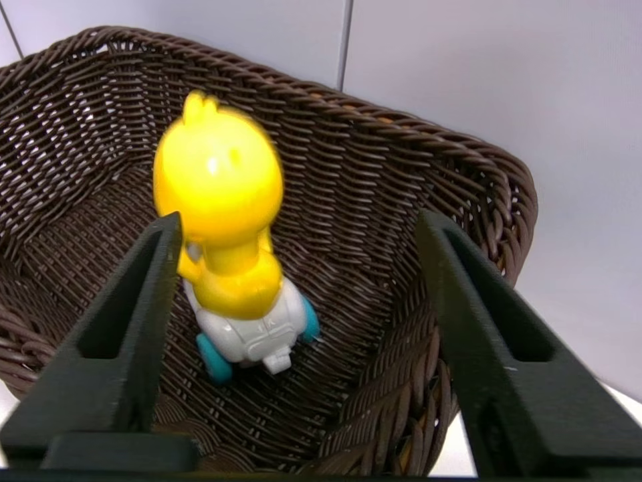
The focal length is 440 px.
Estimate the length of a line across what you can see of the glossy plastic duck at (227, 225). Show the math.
True size ≈ 13.1 cm
Opposite edges: (195, 92), (260, 362)
Size in the image = √((260 - 195)² + (362 - 92)²) = 278 px
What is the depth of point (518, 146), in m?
0.191
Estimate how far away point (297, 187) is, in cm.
27.1
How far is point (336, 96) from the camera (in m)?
0.230
